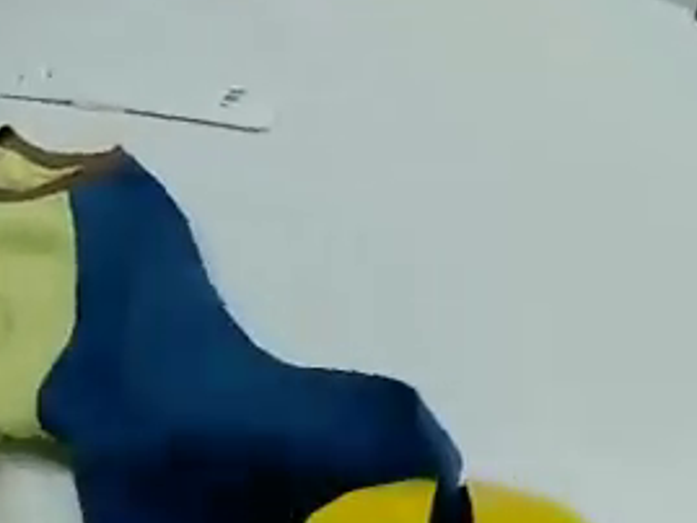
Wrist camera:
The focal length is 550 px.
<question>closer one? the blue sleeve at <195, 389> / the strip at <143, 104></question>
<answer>the blue sleeve</answer>
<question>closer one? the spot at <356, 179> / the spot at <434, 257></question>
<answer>the spot at <434, 257></answer>
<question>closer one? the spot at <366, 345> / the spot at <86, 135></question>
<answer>the spot at <366, 345></answer>
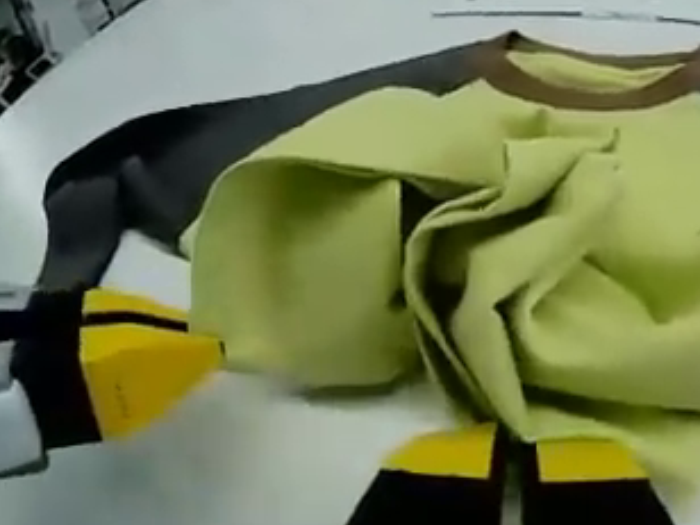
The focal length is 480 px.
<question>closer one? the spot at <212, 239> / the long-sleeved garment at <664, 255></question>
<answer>the long-sleeved garment at <664, 255></answer>
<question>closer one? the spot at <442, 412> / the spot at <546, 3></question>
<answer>the spot at <442, 412></answer>
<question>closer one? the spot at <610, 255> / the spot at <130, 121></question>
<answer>the spot at <610, 255></answer>
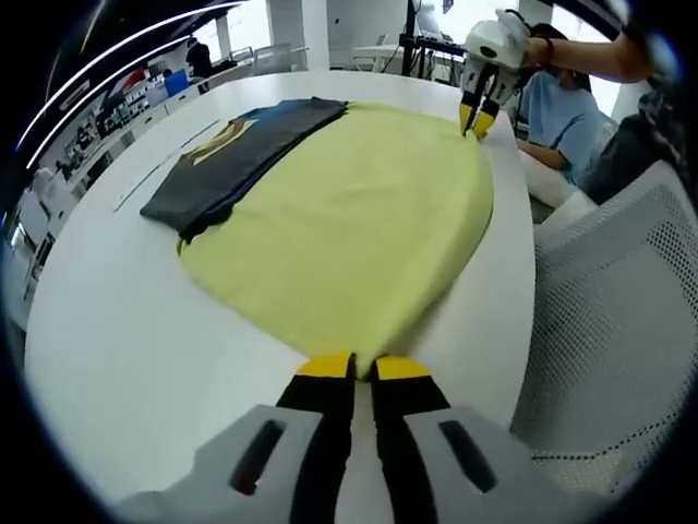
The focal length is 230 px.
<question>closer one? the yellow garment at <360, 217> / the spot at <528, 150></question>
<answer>the yellow garment at <360, 217></answer>
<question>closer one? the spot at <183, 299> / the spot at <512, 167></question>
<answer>the spot at <183, 299></answer>
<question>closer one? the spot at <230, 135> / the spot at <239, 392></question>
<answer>the spot at <239, 392></answer>
